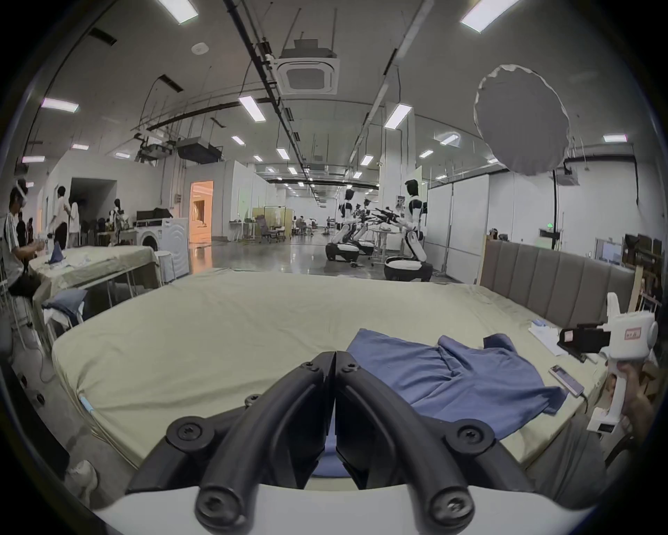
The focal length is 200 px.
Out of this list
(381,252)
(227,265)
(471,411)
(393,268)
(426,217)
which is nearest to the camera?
(471,411)

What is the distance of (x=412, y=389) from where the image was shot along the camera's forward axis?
0.333 metres

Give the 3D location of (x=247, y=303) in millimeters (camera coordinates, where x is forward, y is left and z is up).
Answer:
(706, 331, -135)

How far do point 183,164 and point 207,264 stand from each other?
5.559m

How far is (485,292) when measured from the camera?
3.359 ft

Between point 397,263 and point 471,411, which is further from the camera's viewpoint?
point 397,263

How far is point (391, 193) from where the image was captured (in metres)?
6.023

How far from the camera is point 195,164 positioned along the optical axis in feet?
19.388

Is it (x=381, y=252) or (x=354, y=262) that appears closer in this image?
(x=354, y=262)

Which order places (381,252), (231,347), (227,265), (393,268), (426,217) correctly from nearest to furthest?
(231,347)
(393,268)
(227,265)
(426,217)
(381,252)

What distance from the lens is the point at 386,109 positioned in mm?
5141

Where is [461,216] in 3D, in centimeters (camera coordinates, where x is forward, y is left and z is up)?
(292.3, -222.3, 91.5)

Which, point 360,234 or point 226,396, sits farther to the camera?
point 360,234

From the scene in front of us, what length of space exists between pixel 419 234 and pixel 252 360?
2902 mm

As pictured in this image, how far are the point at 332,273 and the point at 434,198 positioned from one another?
2814 millimetres

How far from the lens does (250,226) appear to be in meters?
7.278

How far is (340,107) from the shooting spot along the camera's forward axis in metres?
5.569

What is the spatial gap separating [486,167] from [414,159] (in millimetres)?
4381

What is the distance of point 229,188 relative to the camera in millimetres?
6303

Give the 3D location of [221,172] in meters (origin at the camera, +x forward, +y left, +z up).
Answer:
(6.129, 4.233, 3.602)

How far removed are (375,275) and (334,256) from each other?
117.4 cm

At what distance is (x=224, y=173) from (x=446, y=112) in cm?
838.0

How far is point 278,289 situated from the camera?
90.5 cm
